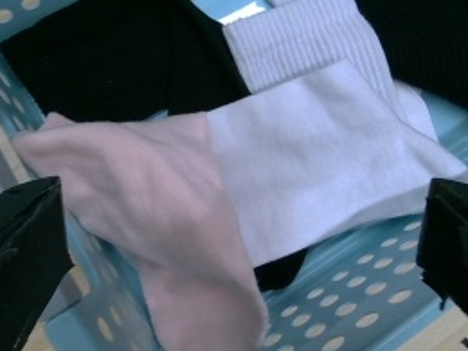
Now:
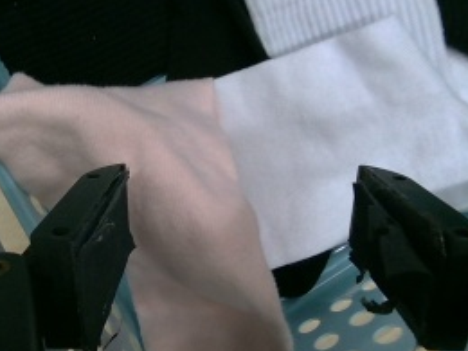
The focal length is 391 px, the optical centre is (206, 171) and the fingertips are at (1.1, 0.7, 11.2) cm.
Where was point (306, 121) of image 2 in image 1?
[282, 144]
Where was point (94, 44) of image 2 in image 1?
[108, 86]
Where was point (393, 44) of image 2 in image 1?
[347, 81]
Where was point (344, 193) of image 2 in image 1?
[316, 202]
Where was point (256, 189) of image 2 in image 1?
[243, 200]
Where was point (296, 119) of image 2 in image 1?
[273, 142]
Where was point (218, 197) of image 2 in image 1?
[208, 202]
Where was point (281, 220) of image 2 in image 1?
[264, 225]
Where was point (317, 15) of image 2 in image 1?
[288, 58]
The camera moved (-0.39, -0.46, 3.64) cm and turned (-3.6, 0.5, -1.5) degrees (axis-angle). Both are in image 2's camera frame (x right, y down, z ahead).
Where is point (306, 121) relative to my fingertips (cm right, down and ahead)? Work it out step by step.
Match in image 1: (282, 144)
Lens distortion: small
Corrected for the turn = (282, 144) rotated by (3.6, -0.5, 1.5) degrees = (280, 121)
Parallax in x = 280 - 306 = -26 px
Pixels from centre = 280 - 206 = 74 px
Depth = (focal length * move right - pixels from centre * move ahead) / parallax = (391 * (-0.39) - 74 * 3.64) / (-26) = (-152.49 - 269.36) / (-26) = -421.85 / (-26) = 16.2 cm
Right of the camera = (x - centre x) * depth / focal length = (306 - 206) * 16.2 / 391 = 4.1 cm
Down from the camera = (y - centre y) * depth / focal length = (121 - 171) * 16.2 / 391 = -2.1 cm
Offset = (right, down, depth) - fingertips = (4.1, -2.1, 16.2) - (1.1, 0.7, 11.2) = (3.0, -2.8, 5.0) cm
If I closed now, would that point be between the fingertips? no
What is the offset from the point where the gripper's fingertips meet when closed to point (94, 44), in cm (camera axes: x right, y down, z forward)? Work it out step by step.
Match in image 1: (108, 86)
Lens distortion: small, but the parallax is too slight for a reliable depth
Depth by eye ≈ 16.5 cm
Right of the camera = (x - centre x) * depth / focal length = (94 - 206) * 16.5 / 391 = -4.7 cm
Down from the camera = (y - centre y) * depth / focal length = (44 - 171) * 16.5 / 391 = -5.4 cm
Offset = (right, down, depth) - fingertips = (-4.7, -5.4, 16.5) - (1.1, 0.7, 11.2) = (-5.8, -6.1, 5.3) cm
If I closed now, would that point be between the fingertips? no
